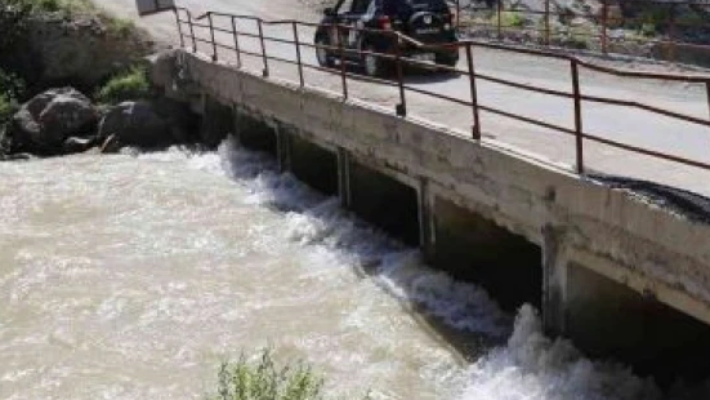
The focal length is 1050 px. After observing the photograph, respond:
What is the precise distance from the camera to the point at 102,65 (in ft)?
82.8

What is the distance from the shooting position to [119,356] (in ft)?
35.3

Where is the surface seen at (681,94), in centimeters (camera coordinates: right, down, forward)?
(466, -150, 1499)

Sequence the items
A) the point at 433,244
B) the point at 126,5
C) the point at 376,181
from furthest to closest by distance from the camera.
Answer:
the point at 126,5 > the point at 376,181 > the point at 433,244

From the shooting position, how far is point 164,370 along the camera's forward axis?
10.3 metres

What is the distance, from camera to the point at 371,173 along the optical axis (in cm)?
1542

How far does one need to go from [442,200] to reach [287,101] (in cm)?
525

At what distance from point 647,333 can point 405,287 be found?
3.45 metres

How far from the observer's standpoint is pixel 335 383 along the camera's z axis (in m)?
9.79

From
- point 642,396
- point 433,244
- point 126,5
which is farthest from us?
point 126,5

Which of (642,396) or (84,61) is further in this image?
(84,61)

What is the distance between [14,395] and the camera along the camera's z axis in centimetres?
987

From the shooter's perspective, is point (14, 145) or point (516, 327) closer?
point (516, 327)

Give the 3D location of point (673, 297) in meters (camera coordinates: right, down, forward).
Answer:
(2.44, 0.74, 7.94)

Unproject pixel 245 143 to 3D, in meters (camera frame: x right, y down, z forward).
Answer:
(-2.16, -1.10, 21.10)

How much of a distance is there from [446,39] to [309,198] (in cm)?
375

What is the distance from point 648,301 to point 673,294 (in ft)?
5.62

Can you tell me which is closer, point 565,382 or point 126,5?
point 565,382

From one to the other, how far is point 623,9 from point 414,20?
19897 millimetres

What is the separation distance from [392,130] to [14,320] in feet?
16.4

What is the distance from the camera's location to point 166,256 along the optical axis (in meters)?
14.4

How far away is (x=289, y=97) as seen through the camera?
16937 mm

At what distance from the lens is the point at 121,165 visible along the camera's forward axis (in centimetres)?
2086
